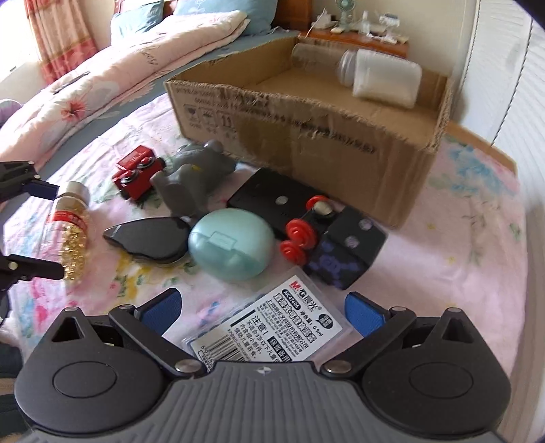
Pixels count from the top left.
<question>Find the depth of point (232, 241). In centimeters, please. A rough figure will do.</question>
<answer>about 16cm</answer>
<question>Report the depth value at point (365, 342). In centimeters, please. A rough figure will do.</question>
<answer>about 7cm</answer>
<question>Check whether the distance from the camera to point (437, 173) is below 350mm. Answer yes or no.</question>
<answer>yes</answer>
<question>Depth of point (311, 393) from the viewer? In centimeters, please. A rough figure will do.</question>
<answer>about 5cm</answer>
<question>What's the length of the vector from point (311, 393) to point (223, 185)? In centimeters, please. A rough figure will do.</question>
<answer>about 19cm</answer>
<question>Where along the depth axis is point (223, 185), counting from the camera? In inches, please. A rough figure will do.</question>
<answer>about 9in</answer>
